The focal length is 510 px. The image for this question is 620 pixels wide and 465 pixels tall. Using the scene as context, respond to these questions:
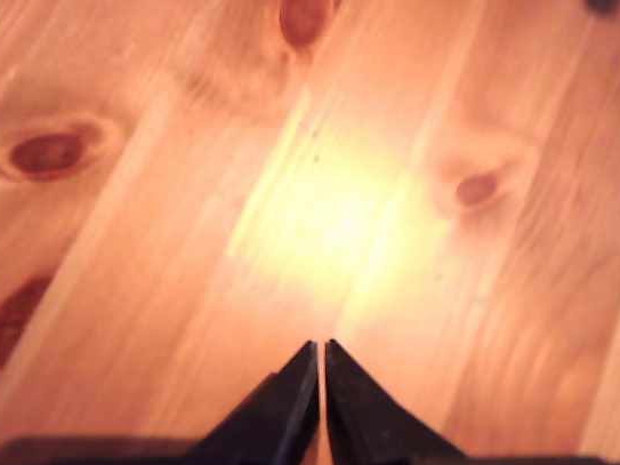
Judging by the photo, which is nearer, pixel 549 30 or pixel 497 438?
pixel 497 438

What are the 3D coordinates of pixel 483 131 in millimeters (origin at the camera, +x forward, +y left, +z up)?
(199, -66, 38)

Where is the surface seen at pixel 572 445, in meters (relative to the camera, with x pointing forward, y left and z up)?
(0.178, -0.091, -0.074)

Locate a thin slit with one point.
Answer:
[322, 358]

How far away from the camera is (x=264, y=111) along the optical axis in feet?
0.63

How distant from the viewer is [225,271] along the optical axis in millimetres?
178

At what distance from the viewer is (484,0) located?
0.21 meters

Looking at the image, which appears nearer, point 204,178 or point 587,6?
point 204,178

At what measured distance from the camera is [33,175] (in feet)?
0.58

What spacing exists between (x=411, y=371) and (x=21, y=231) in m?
0.14

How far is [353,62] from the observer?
19.9cm

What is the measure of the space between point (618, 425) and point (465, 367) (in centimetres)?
5.8

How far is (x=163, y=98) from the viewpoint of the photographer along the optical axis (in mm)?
188

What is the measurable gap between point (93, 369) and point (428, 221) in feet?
0.41

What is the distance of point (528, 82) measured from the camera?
0.20 meters

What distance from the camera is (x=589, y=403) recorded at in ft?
0.60

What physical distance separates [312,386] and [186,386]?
0.244ft

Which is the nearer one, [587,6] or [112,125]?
[112,125]
